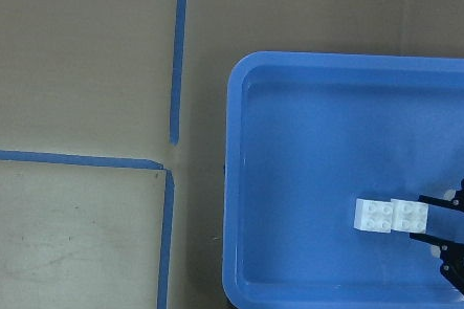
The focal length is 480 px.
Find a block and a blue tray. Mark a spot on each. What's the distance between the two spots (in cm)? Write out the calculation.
Block: pixel (373, 214), depth ≈ 50.2 cm
Blue tray: pixel (329, 130), depth ≈ 51.9 cm
Offset in the image plane ≈ 9.7 cm
Depth offset = 51.9 - 50.2 = 1.7 cm
Distance = sqrt(offset in the image plane^2 + depth offset^2) = sqrt(9.7^2 + 1.7^2) = 9.8 cm
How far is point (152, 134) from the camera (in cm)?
51.5
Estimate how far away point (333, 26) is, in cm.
51.8
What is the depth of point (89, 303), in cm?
51.7
